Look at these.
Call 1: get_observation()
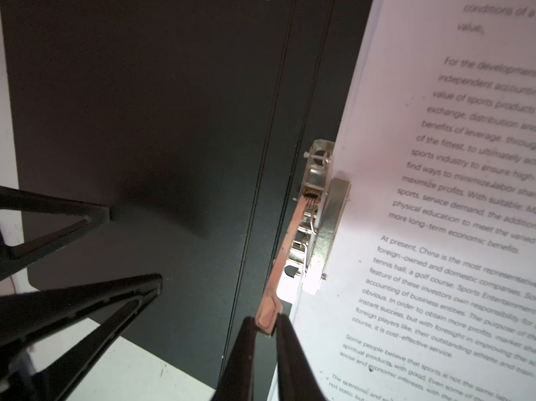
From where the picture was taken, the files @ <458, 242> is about 119 mm away.
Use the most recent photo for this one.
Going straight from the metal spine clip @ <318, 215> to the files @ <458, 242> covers 72 mm.
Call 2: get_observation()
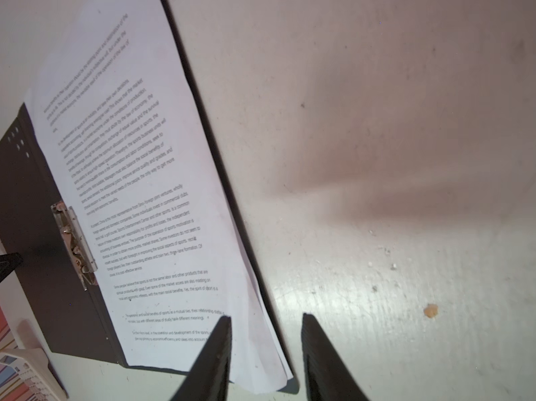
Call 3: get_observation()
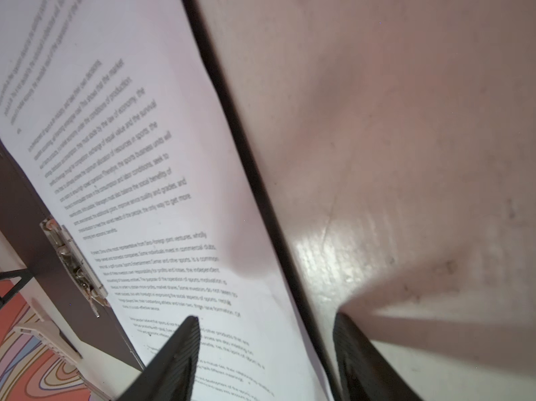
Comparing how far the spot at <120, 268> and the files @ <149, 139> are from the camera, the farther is the spot at <120, 268>.
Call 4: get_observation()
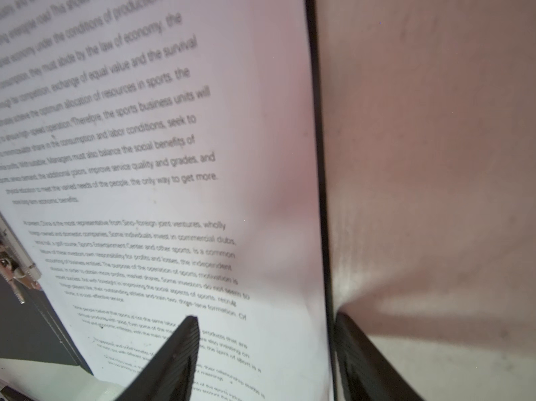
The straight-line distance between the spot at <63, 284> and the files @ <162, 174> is 134 mm.
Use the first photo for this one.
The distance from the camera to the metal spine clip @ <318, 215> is 136 mm.
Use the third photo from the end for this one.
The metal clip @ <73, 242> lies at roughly 265 mm from the camera.
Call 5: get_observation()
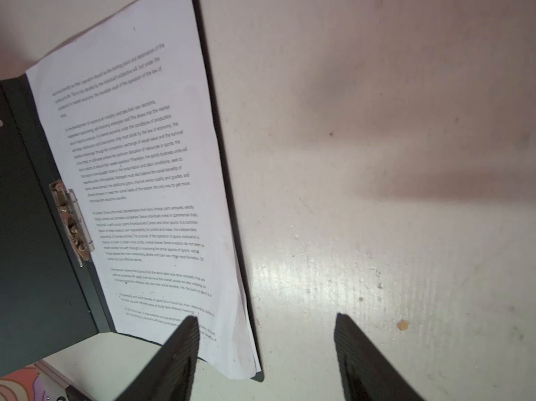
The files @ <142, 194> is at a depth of 216 mm.
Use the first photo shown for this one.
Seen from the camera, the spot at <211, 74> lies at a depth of 138 mm.
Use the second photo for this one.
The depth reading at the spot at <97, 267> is 257 mm.
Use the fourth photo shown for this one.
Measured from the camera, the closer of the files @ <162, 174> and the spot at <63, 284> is the files @ <162, 174>.
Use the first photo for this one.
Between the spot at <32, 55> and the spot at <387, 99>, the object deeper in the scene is the spot at <32, 55>.
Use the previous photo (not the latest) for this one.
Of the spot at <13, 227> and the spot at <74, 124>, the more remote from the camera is the spot at <13, 227>.
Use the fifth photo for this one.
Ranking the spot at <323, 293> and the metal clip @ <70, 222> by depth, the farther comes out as the metal clip @ <70, 222>.
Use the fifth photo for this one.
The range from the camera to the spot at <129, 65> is 185 mm.
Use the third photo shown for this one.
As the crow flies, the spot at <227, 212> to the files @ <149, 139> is 46 mm.
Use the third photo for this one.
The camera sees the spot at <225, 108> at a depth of 79 mm.
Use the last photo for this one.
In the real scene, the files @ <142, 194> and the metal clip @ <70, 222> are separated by 137 mm, point to point.
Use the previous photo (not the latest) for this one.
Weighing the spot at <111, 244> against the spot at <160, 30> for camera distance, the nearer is the spot at <160, 30>.
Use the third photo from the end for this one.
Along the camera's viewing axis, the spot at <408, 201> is 65 mm out.
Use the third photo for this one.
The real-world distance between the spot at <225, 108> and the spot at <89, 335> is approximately 442 mm.
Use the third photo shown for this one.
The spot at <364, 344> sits 74 mm from the camera.
